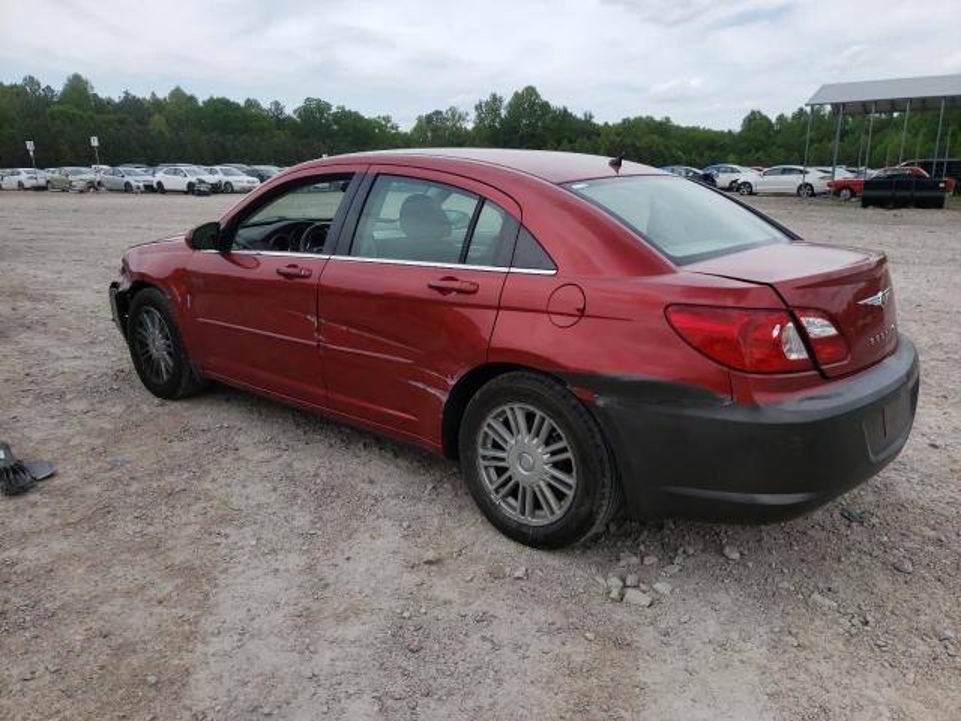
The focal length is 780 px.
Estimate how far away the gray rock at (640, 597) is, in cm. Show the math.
Edge pixels: (624, 594), (653, 601)
Real span: about 11.5 cm
Span in the image = sqrt((653 - 624)^2 + (601 - 594)^2) = 30 px
Depth = focal length * real span / span in the image = 780 * 11.5 / 30 = 299.0 cm
